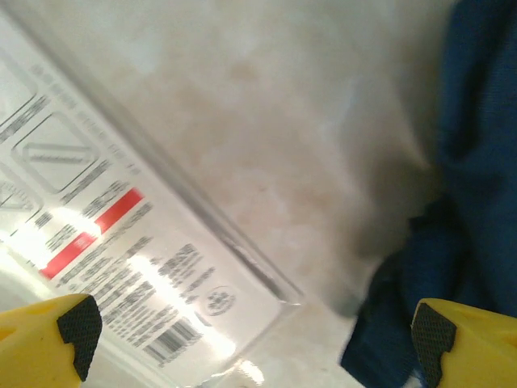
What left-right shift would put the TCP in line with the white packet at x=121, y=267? Left by 64mm
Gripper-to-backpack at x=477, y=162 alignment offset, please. Right by 81mm, up by 33mm
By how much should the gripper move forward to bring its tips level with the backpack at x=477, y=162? 40mm
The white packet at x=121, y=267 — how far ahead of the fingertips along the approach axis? 52mm
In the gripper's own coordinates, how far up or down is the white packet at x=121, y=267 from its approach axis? Down by 25mm
